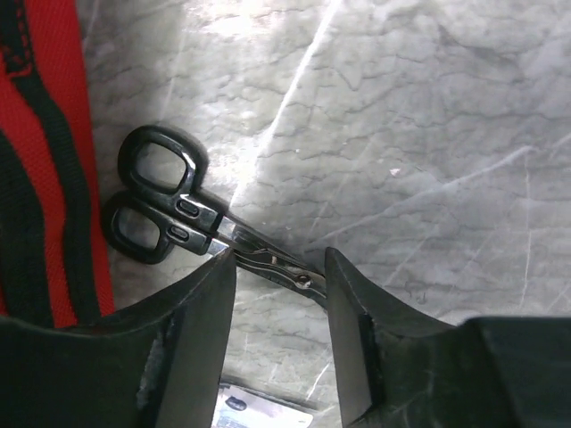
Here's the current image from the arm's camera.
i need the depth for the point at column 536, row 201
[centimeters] It's roughly 13.1 centimeters from the lens.
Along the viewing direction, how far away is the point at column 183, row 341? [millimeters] 77 millimeters from the camera.
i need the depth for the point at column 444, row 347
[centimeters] It's 3.8 centimeters away.
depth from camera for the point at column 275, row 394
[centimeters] I'd estimate 18.9 centimeters.
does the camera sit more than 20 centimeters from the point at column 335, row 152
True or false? false
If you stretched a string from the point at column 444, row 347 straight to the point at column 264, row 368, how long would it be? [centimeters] approx 16.2 centimeters
